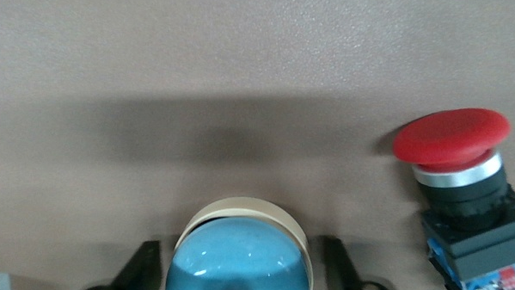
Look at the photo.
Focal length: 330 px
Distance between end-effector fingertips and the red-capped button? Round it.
Around 11 cm, I'd say.
